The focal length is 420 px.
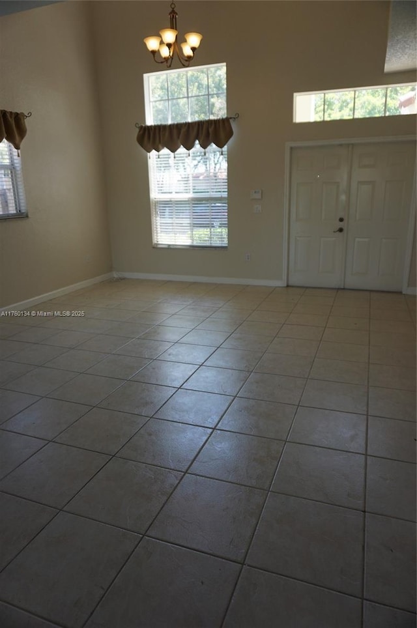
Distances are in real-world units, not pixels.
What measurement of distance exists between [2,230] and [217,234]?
283cm

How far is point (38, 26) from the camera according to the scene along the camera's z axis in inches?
194

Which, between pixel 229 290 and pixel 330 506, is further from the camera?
pixel 229 290

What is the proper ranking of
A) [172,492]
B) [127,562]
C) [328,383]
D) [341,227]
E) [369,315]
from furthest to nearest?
[341,227] > [369,315] > [328,383] > [172,492] > [127,562]

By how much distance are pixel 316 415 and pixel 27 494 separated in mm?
1627

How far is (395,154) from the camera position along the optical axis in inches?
202

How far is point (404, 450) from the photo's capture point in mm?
2199

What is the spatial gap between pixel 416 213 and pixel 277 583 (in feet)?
16.0

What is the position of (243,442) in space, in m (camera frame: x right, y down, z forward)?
(0.19, 0.70, 2.30)

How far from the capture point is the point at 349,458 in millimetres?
2150

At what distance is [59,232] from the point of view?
5.59m

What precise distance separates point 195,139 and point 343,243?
2450 millimetres

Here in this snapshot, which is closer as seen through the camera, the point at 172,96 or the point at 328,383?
the point at 328,383

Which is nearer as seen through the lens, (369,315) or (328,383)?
(328,383)

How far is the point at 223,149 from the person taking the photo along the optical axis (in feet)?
19.1

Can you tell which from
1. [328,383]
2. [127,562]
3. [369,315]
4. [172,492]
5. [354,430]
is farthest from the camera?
[369,315]

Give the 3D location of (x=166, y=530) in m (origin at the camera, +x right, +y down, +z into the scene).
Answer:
(-0.17, 0.88, 1.72)

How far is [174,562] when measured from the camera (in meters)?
1.57

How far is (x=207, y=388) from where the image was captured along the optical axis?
2930mm

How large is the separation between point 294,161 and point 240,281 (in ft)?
5.85

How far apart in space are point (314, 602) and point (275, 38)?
19.0 ft

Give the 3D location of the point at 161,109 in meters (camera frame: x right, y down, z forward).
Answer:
(-0.67, -2.91, 6.01)

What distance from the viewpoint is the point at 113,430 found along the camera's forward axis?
2.44 m
